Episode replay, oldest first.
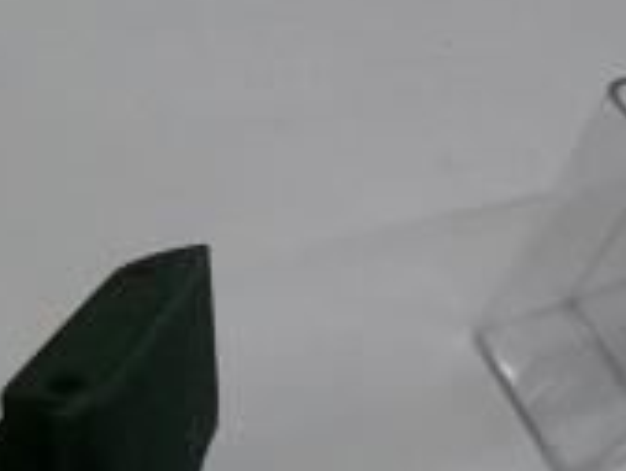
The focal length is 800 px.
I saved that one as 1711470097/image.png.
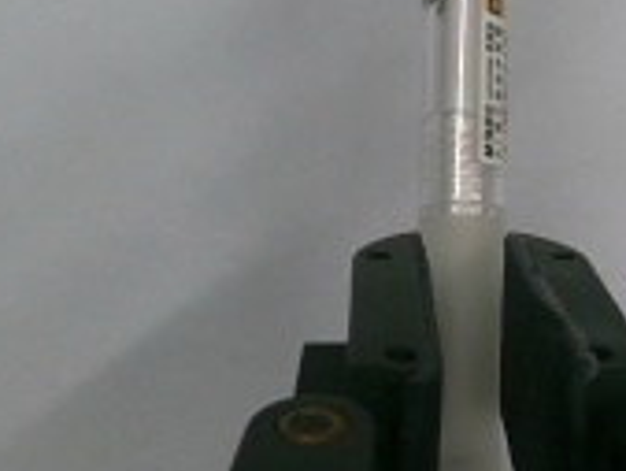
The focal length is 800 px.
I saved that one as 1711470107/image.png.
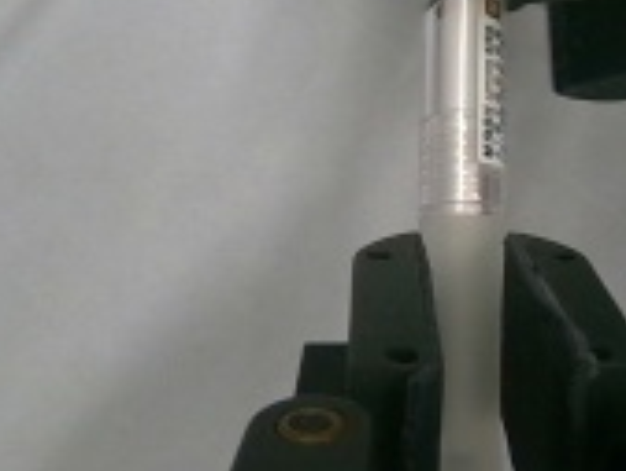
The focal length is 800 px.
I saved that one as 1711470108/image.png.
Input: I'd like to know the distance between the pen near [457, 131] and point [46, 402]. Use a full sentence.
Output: A straight line from the pen near [457, 131] to point [46, 402] would be 78 millimetres long.
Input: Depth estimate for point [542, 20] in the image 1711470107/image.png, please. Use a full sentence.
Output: Point [542, 20] in the image 1711470107/image.png lies at roughly 154 millimetres from the camera.
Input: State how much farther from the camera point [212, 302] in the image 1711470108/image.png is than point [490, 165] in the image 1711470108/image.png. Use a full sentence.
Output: Compared with point [490, 165] in the image 1711470108/image.png, point [212, 302] in the image 1711470108/image.png is farther from the lens by 41 millimetres.
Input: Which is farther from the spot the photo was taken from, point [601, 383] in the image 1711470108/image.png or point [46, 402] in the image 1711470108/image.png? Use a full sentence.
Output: Given point [601, 383] in the image 1711470108/image.png and point [46, 402] in the image 1711470108/image.png, the farther one from the lens is point [46, 402] in the image 1711470108/image.png.
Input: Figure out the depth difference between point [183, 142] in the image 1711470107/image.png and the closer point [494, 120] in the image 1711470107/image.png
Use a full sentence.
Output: Compared with point [494, 120] in the image 1711470107/image.png, point [183, 142] in the image 1711470107/image.png is farther from the lens by 55 millimetres.
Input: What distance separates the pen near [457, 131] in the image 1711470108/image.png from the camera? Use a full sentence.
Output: Relative to the camera, the pen near [457, 131] in the image 1711470108/image.png sits at a depth of 94 millimetres.
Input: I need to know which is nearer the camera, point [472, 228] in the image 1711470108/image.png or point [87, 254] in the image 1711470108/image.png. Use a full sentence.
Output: Of point [472, 228] in the image 1711470108/image.png and point [87, 254] in the image 1711470108/image.png, nearest the camera position is point [472, 228] in the image 1711470108/image.png.
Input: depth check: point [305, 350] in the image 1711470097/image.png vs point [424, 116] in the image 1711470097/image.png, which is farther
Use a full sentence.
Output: From the camera's viewpoint, the farther of point [305, 350] in the image 1711470097/image.png and point [424, 116] in the image 1711470097/image.png is point [424, 116] in the image 1711470097/image.png.
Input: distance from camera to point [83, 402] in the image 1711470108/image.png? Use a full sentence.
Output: Point [83, 402] in the image 1711470108/image.png lies at roughly 129 millimetres from the camera.
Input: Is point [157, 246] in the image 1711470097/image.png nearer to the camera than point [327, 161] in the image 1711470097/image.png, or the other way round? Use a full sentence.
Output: Between point [327, 161] in the image 1711470097/image.png and point [157, 246] in the image 1711470097/image.png, the one closer to the camera is point [157, 246] in the image 1711470097/image.png.
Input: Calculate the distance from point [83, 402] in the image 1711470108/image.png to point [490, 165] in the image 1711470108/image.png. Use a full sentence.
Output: Between point [83, 402] in the image 1711470108/image.png and point [490, 165] in the image 1711470108/image.png, the distance is 75 millimetres.
